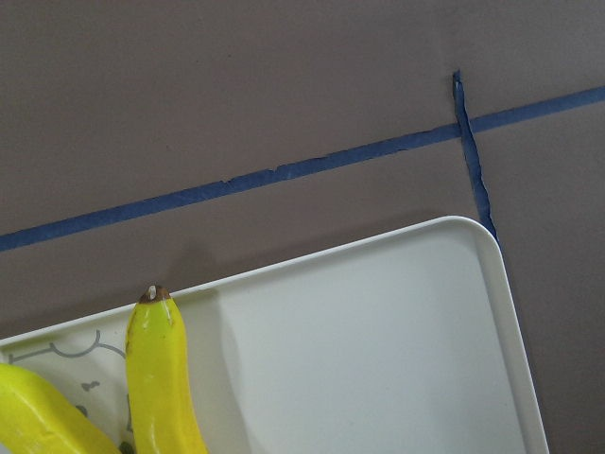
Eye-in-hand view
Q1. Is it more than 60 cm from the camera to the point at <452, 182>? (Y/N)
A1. N

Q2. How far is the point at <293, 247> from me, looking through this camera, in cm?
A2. about 29 cm

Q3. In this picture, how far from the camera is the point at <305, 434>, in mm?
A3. about 293 mm

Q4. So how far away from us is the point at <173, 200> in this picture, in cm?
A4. about 28 cm

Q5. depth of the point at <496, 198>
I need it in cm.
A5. about 30 cm

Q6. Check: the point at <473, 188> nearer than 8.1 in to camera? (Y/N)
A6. N

